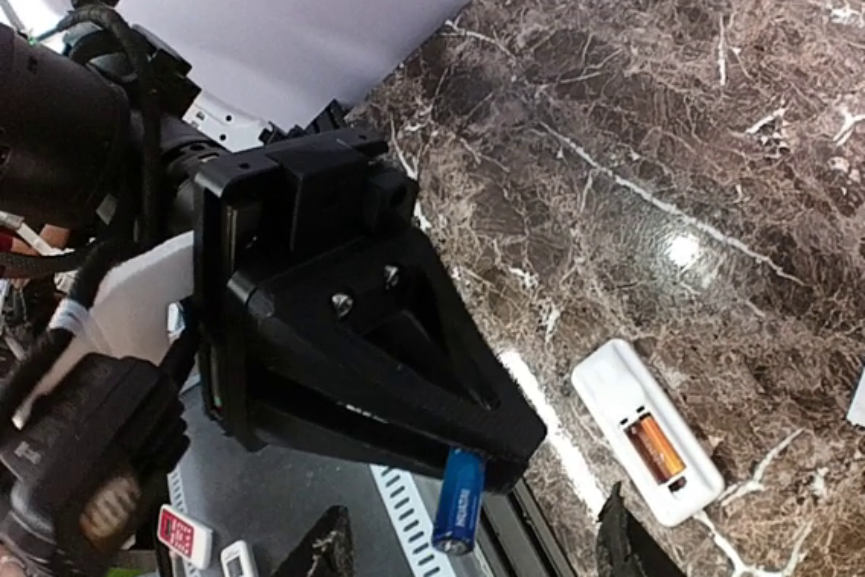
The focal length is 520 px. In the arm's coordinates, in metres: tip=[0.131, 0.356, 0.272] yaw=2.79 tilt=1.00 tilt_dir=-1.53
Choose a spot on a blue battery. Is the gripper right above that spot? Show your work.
Blue battery: pixel (459, 512)
Going straight down, the gripper lands at: (678, 499)
Offset right in the image ≈ -0.014 m
Offset up in the image ≈ 0.003 m
Image right, in the arm's axes = (cos(yaw), sin(yaw)) = (cos(2.79), sin(2.79)) = (-0.939, 0.344)
Image up, in the arm's axes = (-sin(yaw), cos(yaw)) = (-0.344, -0.939)
Move = offset right · image right + offset up · image up = -0.014 · (-0.939, 0.344) + 0.003 · (-0.344, -0.939) = (0.012, -0.008) m
New position = tip + move = (0.131, 0.356) + (0.012, -0.008) = (0.143, 0.348) m
Length of the move = √(0.012² + (-0.008)²) = 0.014 m
Lined up (within 0.02 m)? 0.014 < 0.02, so yes
